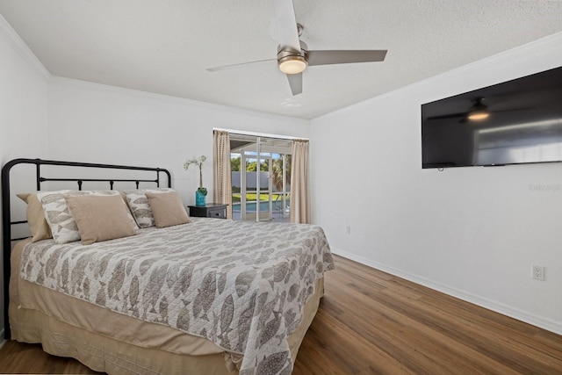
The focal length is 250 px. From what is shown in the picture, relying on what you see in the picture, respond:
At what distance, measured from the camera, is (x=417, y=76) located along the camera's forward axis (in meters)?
3.07

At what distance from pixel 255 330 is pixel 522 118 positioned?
9.32ft

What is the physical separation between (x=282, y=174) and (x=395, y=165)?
2.22 metres

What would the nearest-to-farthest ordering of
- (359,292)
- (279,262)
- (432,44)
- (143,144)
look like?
(279,262)
(432,44)
(359,292)
(143,144)

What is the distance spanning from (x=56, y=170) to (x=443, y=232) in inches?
183

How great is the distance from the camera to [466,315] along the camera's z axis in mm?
2482

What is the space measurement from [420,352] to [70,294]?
2540mm

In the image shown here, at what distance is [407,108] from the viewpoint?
3404 millimetres

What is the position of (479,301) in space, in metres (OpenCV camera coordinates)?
(2.11, 1.22, 2.71)

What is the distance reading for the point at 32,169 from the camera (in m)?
2.66

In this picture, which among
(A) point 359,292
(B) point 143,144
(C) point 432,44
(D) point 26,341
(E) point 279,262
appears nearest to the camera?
(E) point 279,262

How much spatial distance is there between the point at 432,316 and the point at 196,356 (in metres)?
2.22

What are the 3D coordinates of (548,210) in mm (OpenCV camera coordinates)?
(2393, 204, 2275)

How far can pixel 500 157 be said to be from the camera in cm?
242

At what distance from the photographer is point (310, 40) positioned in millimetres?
2242

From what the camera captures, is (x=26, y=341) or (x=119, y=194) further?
(x=119, y=194)

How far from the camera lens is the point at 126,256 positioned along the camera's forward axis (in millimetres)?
1685

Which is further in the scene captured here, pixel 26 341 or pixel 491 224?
pixel 491 224

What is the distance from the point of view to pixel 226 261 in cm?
159

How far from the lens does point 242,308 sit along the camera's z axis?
1280 mm

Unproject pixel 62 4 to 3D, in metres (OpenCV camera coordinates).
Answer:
(-1.54, -1.29, 1.79)

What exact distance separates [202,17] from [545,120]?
2.95 metres
